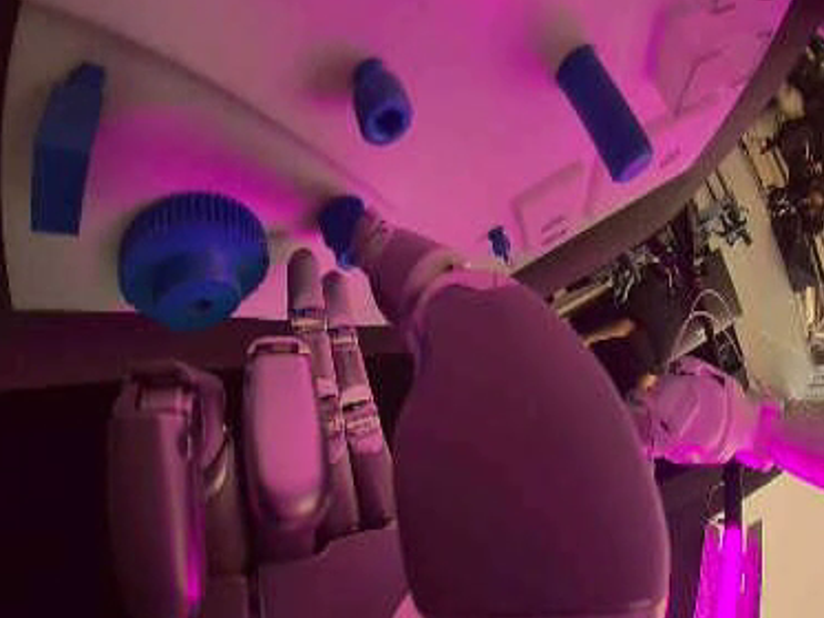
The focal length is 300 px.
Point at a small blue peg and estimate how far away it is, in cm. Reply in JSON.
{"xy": [383, 98], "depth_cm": 5.7}
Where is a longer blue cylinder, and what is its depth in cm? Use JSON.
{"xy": [604, 113], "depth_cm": 6.9}
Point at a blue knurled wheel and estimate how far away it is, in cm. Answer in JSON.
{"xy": [193, 257], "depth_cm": 8.6}
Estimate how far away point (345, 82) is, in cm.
6.3
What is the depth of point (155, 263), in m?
0.081
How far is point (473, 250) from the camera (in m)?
0.226
